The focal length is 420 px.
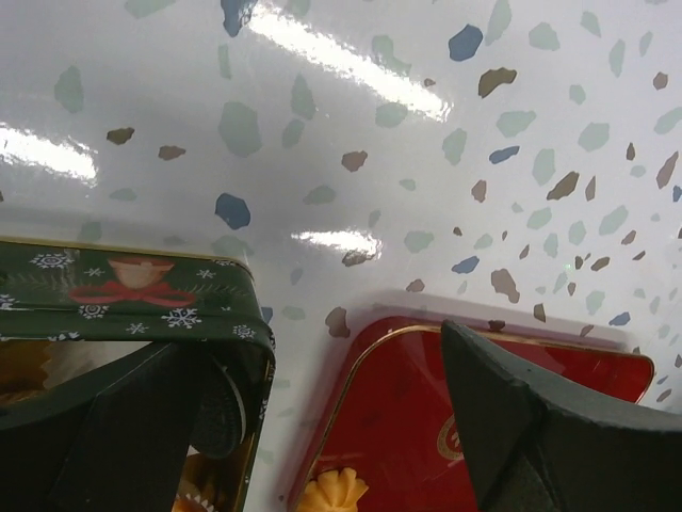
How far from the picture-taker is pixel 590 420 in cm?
6.3

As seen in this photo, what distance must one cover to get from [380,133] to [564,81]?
92 mm

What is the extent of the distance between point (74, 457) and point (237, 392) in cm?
8.4

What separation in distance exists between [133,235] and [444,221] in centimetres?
13.5

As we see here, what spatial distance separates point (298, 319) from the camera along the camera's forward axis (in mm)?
196

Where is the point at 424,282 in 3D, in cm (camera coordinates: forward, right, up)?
(21.1, 3.9, -1.2)

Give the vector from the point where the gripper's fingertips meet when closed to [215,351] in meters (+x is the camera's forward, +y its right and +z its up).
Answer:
(0.001, -0.039, -0.009)

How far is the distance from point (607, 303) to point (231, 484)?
0.817 ft

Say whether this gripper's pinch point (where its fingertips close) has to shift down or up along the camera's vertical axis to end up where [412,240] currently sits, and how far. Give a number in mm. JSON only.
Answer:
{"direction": "up", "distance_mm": 33}

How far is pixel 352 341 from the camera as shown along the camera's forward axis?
0.696 feet

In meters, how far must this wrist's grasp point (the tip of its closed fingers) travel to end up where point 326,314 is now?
0.05

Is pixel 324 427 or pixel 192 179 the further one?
pixel 324 427

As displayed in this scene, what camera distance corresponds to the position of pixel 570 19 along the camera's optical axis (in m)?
0.18

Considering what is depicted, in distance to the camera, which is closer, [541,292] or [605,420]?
[605,420]

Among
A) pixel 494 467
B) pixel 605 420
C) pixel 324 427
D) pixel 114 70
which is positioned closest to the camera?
pixel 605 420

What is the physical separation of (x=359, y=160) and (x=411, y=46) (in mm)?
48

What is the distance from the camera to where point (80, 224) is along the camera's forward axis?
148 mm

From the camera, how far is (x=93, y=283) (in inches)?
5.21

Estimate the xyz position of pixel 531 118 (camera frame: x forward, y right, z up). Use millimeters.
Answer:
(191, 85, 65)

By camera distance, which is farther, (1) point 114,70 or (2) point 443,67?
(2) point 443,67

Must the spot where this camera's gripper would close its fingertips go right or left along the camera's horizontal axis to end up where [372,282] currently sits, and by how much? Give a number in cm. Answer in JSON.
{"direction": "right", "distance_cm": 2.0}

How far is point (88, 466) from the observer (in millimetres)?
75

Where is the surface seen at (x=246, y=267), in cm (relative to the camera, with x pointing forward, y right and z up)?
(17.5, -4.3, -0.3)

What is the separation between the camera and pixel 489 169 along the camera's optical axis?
19.5cm

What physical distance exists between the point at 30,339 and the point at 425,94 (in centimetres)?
15.8

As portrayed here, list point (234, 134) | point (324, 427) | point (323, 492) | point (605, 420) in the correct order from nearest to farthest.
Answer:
1. point (605, 420)
2. point (234, 134)
3. point (324, 427)
4. point (323, 492)

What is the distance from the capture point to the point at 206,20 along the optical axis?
0.13 metres
